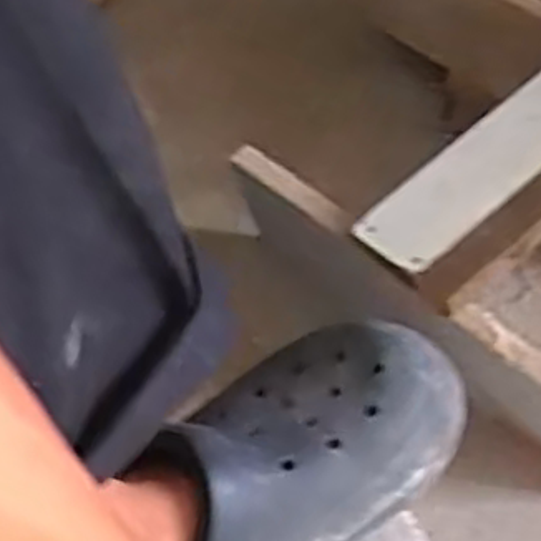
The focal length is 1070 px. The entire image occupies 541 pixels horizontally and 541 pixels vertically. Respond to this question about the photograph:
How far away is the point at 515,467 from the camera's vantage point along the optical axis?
74.2 centimetres

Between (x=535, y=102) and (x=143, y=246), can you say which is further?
(x=535, y=102)

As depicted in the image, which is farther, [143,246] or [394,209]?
[394,209]

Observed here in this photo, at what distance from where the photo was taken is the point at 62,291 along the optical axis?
0.430 m

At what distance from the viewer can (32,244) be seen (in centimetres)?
41.5

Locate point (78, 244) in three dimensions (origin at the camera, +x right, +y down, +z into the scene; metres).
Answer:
(-0.074, -0.009, 0.427)

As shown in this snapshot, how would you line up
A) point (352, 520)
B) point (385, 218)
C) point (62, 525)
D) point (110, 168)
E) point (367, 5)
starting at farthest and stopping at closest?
point (367, 5)
point (385, 218)
point (352, 520)
point (110, 168)
point (62, 525)

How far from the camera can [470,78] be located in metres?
1.043

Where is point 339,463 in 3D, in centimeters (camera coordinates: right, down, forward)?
(3.5, 9.8, 53.7)

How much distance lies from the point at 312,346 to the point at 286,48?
2.342 feet

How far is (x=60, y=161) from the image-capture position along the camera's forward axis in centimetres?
41.2

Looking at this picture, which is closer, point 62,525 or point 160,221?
point 62,525

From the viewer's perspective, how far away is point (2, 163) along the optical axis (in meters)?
0.397

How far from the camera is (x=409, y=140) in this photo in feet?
3.742

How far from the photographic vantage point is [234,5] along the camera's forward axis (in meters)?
1.269

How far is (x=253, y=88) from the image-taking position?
1.293 m

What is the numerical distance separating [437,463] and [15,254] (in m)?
0.266

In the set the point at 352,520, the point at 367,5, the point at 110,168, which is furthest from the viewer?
the point at 367,5

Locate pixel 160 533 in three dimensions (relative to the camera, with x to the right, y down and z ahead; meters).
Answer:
(-0.052, 0.124, 0.502)

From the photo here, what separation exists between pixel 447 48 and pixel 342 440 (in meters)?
0.600

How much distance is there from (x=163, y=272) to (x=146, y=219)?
2.8 centimetres

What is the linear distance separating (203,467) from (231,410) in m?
0.057

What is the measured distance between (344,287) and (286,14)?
1.682 feet
